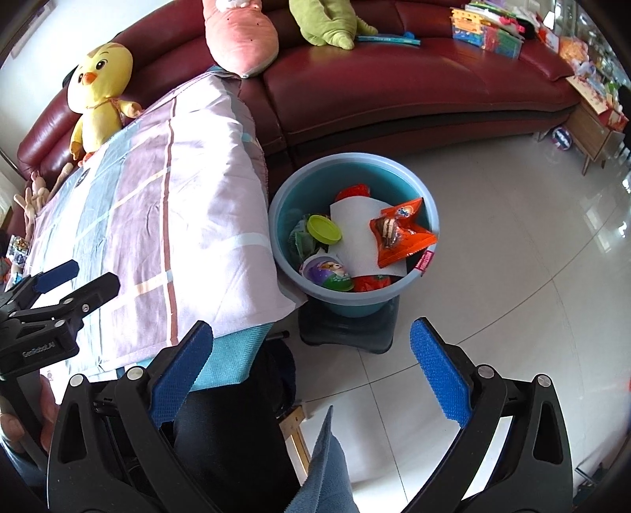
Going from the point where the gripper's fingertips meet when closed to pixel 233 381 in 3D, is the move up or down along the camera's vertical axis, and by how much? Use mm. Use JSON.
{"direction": "down", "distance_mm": 82}

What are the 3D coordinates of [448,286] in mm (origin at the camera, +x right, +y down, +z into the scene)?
(424, 99, 662)

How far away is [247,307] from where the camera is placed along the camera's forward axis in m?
0.214

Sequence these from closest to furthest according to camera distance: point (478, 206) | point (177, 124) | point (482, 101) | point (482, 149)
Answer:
1. point (177, 124)
2. point (482, 101)
3. point (478, 206)
4. point (482, 149)

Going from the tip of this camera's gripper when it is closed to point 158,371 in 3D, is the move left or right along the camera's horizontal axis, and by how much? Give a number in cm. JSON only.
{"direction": "left", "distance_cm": 5.4}

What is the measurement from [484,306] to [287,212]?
667 mm

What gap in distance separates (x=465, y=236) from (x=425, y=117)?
1.378 ft

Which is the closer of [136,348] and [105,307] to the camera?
[136,348]

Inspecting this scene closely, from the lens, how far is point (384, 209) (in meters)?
0.343

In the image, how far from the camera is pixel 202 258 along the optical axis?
24.5 centimetres

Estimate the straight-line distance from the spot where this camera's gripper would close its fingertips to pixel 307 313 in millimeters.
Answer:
493

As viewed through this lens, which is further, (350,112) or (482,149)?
(482,149)

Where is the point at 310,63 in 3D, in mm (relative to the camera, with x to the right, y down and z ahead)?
(-4, -584, 575)

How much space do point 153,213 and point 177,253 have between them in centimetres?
10.3

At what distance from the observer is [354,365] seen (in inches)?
24.60

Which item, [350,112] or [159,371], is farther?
[350,112]

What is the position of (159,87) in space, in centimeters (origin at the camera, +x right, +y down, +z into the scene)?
(-63.4, -69.9, 68.0)

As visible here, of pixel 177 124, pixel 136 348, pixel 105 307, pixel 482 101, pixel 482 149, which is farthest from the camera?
pixel 482 149

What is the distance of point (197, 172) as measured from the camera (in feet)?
1.035

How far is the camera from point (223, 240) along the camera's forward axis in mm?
249

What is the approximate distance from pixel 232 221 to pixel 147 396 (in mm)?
223

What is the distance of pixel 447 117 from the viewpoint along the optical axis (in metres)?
0.612

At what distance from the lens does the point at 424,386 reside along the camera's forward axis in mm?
561

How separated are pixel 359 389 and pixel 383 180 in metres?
0.544

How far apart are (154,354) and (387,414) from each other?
2.016ft

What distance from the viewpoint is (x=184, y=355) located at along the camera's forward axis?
0.262ft

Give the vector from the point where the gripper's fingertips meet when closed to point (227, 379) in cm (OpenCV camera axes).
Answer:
(-8.1, 8.1, 6.8)
